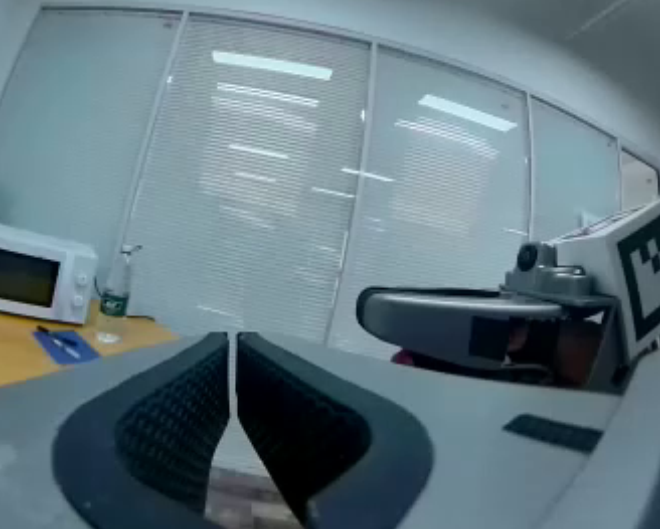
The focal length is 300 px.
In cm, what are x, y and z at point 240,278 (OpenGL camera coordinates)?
(-40.2, -7.4, -137.5)

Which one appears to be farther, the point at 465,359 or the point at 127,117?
the point at 127,117

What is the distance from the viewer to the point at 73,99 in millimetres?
1067

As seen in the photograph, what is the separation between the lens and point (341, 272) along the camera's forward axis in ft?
4.863

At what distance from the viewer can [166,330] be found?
1.119 meters

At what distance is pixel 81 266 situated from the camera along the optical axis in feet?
2.533

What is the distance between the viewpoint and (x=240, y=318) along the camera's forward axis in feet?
4.545

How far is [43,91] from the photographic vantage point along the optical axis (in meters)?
0.999

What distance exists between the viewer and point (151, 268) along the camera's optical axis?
1268 millimetres

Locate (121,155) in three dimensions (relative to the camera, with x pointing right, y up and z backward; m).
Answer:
(-1.009, 0.511, -1.184)

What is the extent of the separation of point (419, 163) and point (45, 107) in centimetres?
209.4

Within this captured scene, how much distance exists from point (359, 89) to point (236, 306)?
1250 mm

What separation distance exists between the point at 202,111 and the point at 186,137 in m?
0.161

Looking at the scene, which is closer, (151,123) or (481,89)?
(151,123)

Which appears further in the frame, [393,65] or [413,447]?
[393,65]

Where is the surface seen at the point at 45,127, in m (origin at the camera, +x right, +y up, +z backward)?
(-1.506, 0.686, -1.038)

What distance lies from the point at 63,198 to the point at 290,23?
5.141ft

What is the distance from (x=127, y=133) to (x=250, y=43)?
2.726ft

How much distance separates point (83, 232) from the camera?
1.171 meters

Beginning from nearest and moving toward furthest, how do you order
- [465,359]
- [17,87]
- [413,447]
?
[413,447], [465,359], [17,87]

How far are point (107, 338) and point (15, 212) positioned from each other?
110.3cm

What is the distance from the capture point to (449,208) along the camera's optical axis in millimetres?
1594

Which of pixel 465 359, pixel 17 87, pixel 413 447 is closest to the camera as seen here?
pixel 413 447
